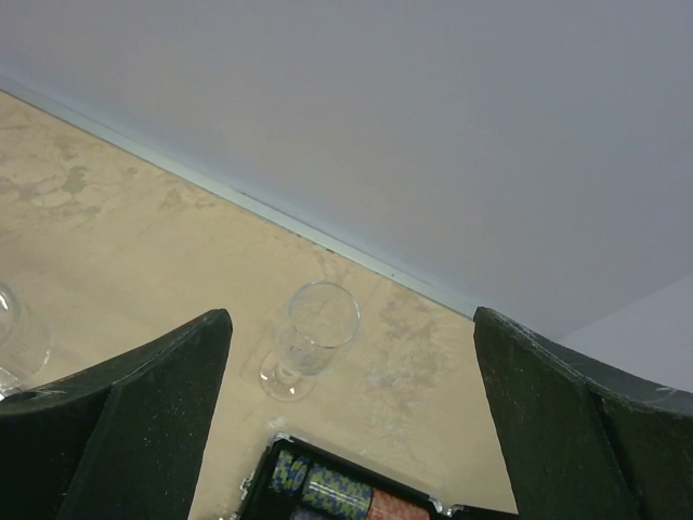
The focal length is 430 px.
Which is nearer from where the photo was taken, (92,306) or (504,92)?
(504,92)

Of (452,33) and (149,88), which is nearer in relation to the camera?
(452,33)

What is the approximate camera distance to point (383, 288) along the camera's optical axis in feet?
2.054

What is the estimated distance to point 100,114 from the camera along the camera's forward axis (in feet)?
2.009

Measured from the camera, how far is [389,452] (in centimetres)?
51.5

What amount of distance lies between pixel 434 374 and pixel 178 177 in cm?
46.0

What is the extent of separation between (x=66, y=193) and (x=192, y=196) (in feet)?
0.509

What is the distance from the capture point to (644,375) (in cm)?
48.7

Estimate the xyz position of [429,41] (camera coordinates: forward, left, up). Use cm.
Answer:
(39.0, -6.8, 20.7)

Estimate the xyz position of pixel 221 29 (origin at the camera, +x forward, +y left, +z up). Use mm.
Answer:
(451, 143, 253)

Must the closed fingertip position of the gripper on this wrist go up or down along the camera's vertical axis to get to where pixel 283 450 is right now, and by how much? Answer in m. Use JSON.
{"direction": "down", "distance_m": 0.174}

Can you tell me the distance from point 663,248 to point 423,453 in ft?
1.209

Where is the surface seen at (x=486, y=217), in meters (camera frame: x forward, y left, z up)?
(0.532, -0.164, 0.062)

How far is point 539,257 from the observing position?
0.554m

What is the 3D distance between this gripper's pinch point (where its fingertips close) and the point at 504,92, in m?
0.345

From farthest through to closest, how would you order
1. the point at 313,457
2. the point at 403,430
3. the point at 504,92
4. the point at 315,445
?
the point at 403,430
the point at 315,445
the point at 313,457
the point at 504,92

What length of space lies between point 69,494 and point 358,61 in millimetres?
437

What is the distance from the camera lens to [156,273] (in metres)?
0.536

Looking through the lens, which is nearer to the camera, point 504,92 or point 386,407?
point 504,92

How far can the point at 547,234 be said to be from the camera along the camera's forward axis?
0.520 m

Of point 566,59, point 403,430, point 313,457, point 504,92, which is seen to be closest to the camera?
point 566,59

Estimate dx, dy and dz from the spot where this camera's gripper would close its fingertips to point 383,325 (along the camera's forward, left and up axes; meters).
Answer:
(0.448, -0.041, -0.064)

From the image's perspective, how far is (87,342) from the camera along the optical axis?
1.556ft

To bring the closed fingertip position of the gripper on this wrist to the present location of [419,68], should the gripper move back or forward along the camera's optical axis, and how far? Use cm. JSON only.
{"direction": "forward", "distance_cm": 26.3}

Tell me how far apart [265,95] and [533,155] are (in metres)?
0.309

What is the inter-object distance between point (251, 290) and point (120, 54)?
33.5cm

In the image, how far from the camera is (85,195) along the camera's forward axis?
558mm
